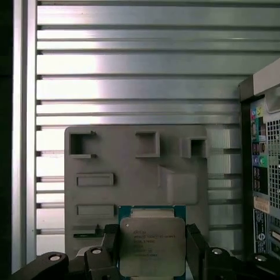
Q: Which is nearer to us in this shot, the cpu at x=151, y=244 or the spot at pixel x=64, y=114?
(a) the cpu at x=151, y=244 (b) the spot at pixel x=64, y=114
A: (a) the cpu at x=151, y=244
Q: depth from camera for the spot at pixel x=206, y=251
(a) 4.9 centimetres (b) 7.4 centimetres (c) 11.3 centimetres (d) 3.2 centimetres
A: (c) 11.3 centimetres
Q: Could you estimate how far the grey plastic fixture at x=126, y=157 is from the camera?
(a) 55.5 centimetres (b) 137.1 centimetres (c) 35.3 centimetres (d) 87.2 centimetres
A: (c) 35.3 centimetres
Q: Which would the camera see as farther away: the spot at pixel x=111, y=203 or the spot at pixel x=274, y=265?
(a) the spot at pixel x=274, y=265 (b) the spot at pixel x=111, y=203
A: (b) the spot at pixel x=111, y=203
